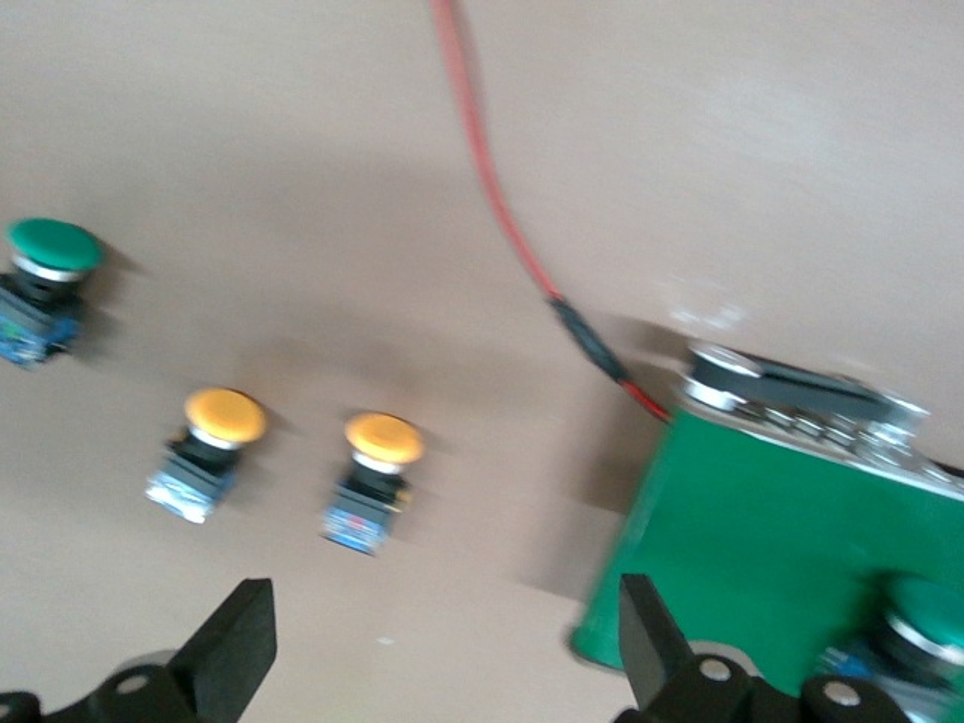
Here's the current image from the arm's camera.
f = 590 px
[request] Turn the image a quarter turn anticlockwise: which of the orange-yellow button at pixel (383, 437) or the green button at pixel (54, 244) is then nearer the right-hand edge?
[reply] The orange-yellow button.
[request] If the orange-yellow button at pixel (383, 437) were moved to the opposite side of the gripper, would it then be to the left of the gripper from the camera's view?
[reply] No.
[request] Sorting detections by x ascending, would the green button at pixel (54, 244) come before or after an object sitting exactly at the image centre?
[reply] Before.
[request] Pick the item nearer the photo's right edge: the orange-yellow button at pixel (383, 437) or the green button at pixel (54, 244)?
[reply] The orange-yellow button.
